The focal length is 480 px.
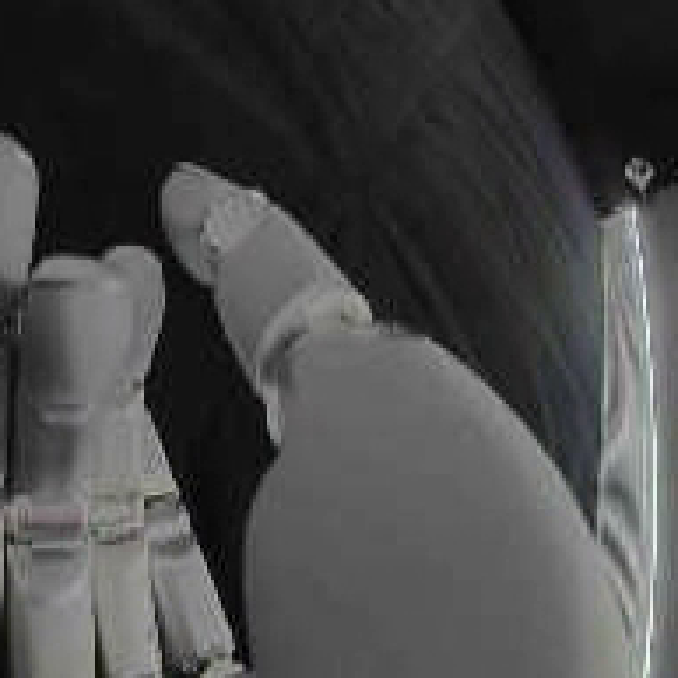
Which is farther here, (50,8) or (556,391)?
(556,391)

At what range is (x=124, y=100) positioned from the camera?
23.75 inches

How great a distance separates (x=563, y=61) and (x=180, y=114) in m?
2.590

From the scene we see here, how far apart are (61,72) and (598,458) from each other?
1.960m

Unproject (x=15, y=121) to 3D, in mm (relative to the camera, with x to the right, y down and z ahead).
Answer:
(-386, -230, 478)

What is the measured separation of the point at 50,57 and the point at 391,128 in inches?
30.26

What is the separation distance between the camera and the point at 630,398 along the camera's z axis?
1915mm

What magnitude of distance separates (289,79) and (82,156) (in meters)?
0.466

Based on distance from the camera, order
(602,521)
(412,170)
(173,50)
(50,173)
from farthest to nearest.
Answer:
(602,521), (412,170), (173,50), (50,173)

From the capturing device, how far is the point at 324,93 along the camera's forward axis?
950 mm

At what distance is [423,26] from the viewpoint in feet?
4.746

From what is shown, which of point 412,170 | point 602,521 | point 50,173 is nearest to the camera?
point 50,173

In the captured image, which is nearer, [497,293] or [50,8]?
[50,8]

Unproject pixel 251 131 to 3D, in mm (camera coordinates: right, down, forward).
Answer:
(-139, -282, 769)

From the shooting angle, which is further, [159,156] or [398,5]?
[398,5]

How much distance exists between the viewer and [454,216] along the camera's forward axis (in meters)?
1.224

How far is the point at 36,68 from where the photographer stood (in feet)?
1.685

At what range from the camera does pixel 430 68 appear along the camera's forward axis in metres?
1.379

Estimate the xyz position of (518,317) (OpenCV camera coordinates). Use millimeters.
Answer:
(527, -55, 1370)

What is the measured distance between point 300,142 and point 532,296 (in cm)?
96.9

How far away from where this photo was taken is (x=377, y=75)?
3.701 feet

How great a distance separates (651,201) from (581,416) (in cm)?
186.4

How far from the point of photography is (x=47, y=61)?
0.527 m
